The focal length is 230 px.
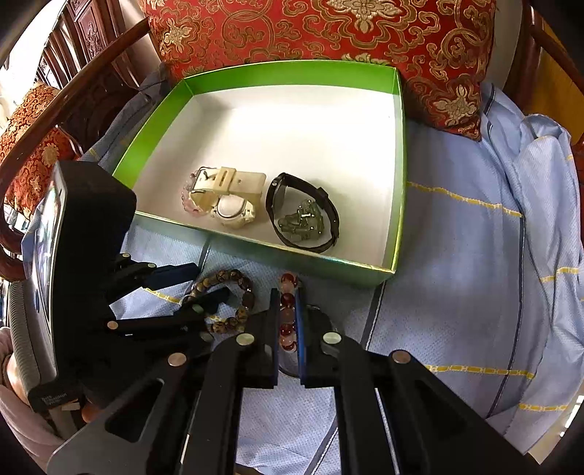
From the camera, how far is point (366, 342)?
0.506 feet

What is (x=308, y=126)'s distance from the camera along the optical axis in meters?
0.243

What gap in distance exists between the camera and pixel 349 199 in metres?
0.199

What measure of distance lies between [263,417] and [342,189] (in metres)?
0.217

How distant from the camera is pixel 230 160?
24.6 centimetres

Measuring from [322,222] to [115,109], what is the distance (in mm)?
367

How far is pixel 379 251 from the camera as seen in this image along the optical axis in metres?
0.177

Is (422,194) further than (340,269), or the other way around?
(422,194)

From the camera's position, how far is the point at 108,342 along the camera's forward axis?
0.252 ft

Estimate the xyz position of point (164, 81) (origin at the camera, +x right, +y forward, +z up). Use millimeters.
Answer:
(-234, 299, 294)

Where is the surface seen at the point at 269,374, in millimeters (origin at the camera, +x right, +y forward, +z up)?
(-7, 69, -49)

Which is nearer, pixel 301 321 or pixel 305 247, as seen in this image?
pixel 301 321

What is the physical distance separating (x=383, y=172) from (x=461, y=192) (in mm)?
90

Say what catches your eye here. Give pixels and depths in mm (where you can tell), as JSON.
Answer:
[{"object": "brown bead bracelet", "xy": [226, 285]}, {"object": "white watch", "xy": [229, 204], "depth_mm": 204}, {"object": "black watch", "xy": [302, 219], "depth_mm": 192}, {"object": "blue cloth", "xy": [456, 274], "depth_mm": 153}, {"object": "red patterned cushion", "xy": [328, 33]}, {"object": "red-and-white bead bracelet", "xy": [287, 311]}]

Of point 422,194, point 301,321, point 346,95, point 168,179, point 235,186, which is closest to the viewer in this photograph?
point 301,321

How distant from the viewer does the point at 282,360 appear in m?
0.162

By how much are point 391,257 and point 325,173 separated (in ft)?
0.417

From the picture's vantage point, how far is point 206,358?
7.1 cm
